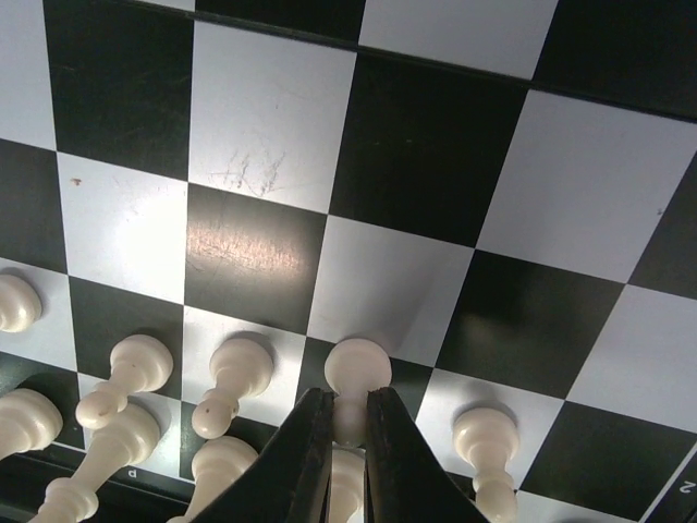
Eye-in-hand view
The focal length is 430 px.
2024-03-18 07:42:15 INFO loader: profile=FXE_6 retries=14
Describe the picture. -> A dark gripper reaches down to a pale chess piece on a checkered board, with other pale pieces nearby.
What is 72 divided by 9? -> It's 8.
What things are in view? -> A black and white checkered board, several cream-white chess pieces and a dark two-fingered gripper are in view.
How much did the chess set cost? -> The photo can't show that.
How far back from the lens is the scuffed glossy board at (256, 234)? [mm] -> roughly 95 mm
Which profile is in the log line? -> The profile is FXE_6.
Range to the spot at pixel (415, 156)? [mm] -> roughly 83 mm
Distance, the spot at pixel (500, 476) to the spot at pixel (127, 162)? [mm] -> roughly 106 mm
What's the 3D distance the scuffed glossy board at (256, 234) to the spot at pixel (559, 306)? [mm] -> roughly 67 mm
